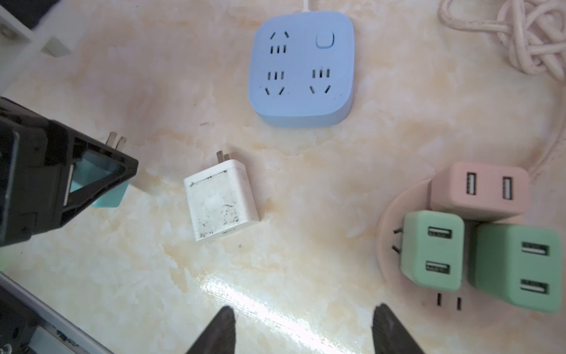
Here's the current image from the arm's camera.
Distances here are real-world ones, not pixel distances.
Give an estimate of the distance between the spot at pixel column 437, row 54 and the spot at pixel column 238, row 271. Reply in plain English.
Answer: That's roughly 27.0cm.
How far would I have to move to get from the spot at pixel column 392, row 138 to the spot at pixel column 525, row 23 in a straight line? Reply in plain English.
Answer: About 12.2cm.
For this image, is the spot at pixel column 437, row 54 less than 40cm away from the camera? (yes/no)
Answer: Yes
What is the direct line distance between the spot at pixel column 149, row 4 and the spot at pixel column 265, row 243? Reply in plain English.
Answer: I get 32.2cm.
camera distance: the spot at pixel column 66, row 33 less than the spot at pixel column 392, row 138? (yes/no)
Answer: Yes
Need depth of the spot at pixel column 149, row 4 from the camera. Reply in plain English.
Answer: That's 33.4cm.
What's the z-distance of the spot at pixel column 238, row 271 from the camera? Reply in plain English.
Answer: 24.0cm.
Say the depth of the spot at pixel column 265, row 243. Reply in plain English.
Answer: It's 23.7cm away.
